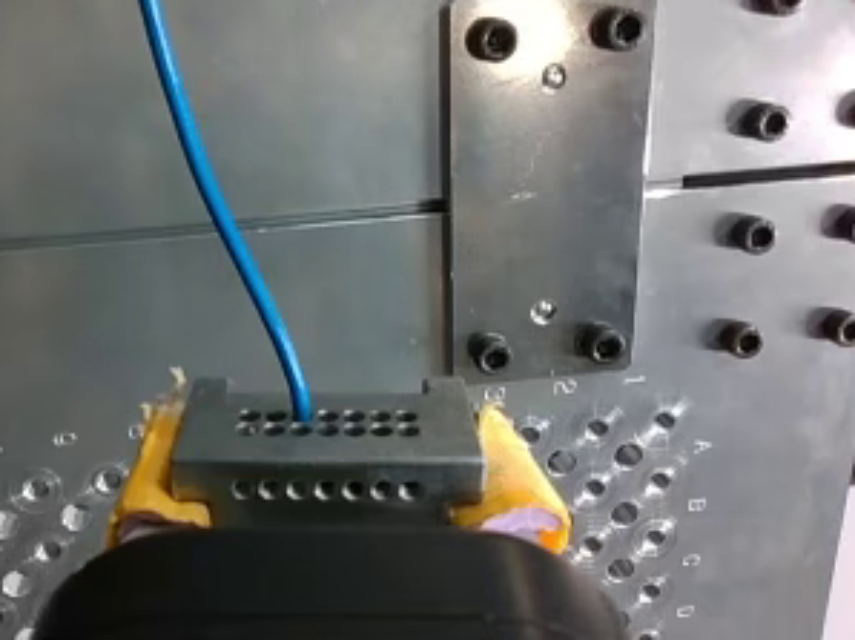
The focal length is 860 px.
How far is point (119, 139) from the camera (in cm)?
20.9
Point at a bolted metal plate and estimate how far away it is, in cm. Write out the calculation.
Location: (549, 104)
Opposite edges: (451, 183), (641, 183)
Size in pixels = 641 - 451 = 190 px
Actual size ≈ 4.9 cm
Depth = focal length * actual size / size in pixels = 860 * 4.9 / 190 = 22.2 cm
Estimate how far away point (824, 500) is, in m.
0.269
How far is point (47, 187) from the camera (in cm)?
21.2
